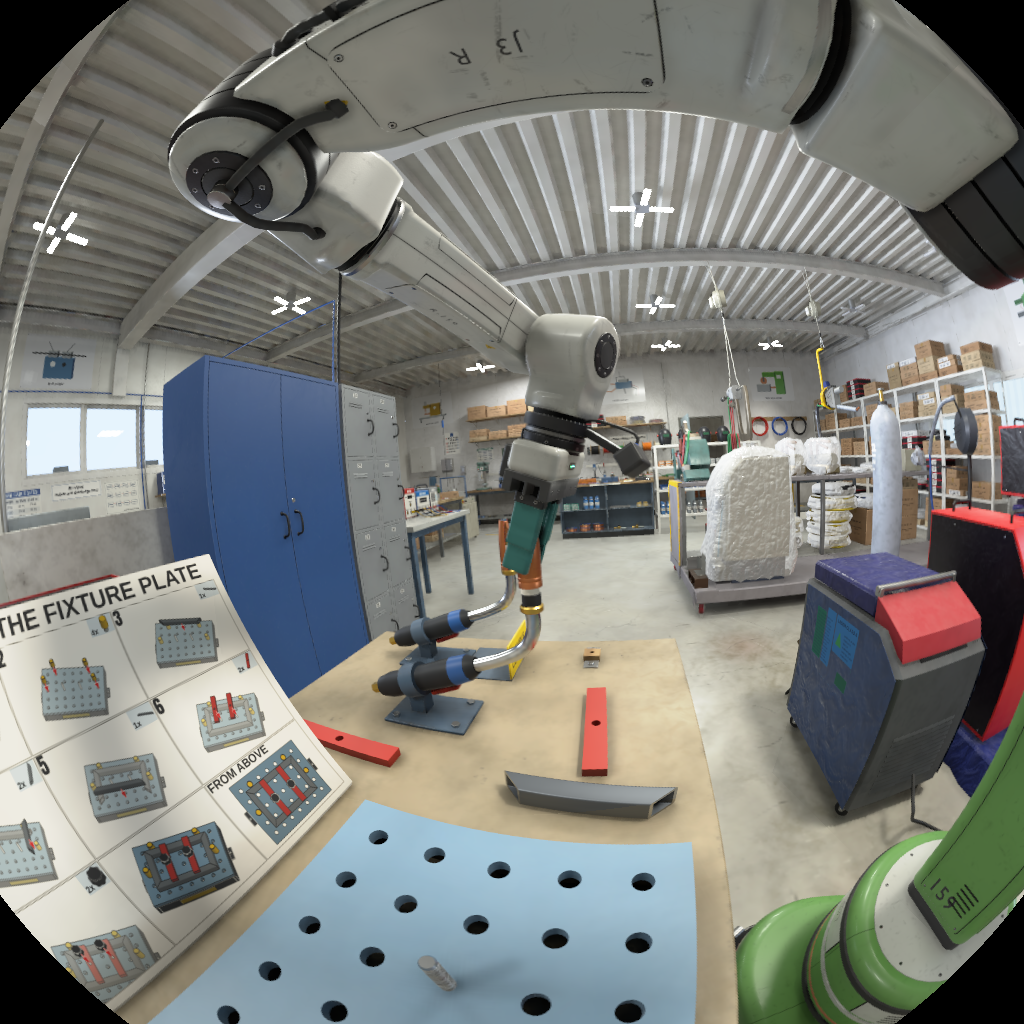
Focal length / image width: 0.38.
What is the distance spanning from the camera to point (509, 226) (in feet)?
9.980

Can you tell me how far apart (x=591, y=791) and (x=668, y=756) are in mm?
114

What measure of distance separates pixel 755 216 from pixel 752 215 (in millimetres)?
50

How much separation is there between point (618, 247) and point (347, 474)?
3746 mm

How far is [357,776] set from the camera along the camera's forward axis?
34.1 centimetres

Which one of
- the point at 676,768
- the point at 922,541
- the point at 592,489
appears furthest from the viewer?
the point at 592,489

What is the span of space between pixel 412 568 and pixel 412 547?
0.532 feet

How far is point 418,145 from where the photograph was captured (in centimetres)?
152.4

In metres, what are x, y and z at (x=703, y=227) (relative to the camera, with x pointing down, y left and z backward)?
(-2.971, -2.000, -2.903)

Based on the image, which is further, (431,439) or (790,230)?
(431,439)

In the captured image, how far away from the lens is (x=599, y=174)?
2299mm

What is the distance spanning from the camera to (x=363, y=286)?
12.559 feet

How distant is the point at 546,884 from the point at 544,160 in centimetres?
352.0

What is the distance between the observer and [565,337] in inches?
12.92

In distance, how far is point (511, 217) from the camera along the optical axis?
9.728ft

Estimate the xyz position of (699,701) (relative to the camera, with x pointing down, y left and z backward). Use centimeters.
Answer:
(94.2, -93.2, -160.1)

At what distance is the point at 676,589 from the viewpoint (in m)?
3.303

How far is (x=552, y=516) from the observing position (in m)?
0.415

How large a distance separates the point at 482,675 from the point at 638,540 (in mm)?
5501

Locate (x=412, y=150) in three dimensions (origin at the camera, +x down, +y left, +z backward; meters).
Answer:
(-2.206, 0.607, -1.559)

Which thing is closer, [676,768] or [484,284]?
[484,284]

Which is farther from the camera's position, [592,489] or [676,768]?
[592,489]

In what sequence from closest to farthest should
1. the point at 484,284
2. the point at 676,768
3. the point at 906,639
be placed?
the point at 484,284 → the point at 676,768 → the point at 906,639
